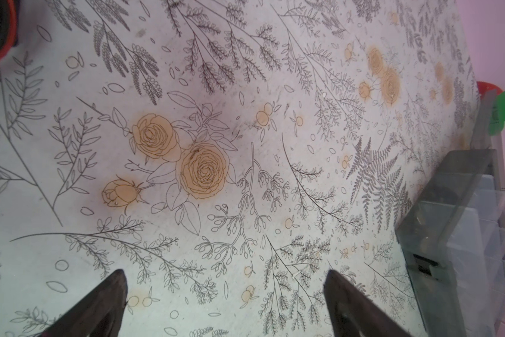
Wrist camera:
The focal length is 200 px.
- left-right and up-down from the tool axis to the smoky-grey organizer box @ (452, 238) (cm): 27.0 right and 9.2 down
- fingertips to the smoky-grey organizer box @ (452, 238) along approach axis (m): 0.114
